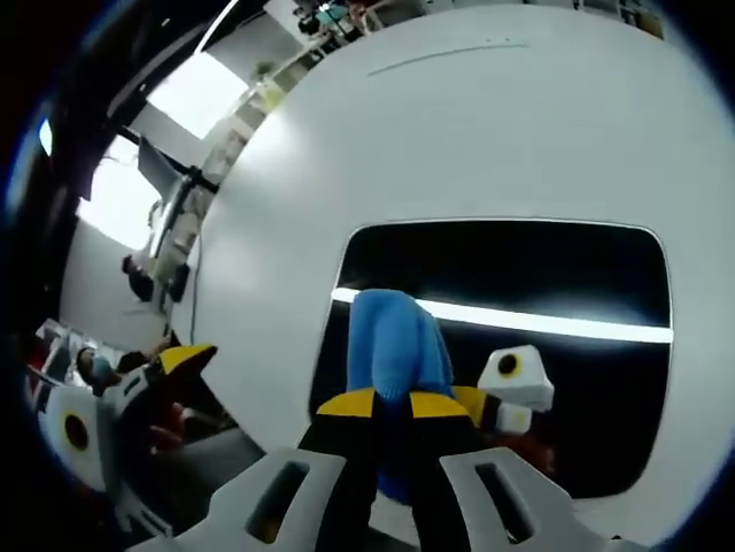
**Question:** How far does the camera sit from the spot at (292, 396)? (Unit: millimeters) Just the number.
**Answer:** 175

**Question:** Could you check which is nearer to the camera, the spot at (378, 384) or the spot at (327, 208)?
**Answer:** spot at (378, 384)

**Question:** Report the depth value at the spot at (484, 349). (Unit: millimeters) Just the number.
**Answer:** 118

**Question:** Guess how far the blue cleaning cloth at (394, 351) is from the lens. (Unit: millimeters) Just the number.
**Answer:** 113

**Question:** How far off is the spot at (403, 211) from whoever took this picture? (Unit: millimeters) Just the number.
**Answer:** 181

**Question:** Tell me: the spot at (422, 223) or the spot at (233, 121), which is nearer the camera?
**Answer:** spot at (422, 223)

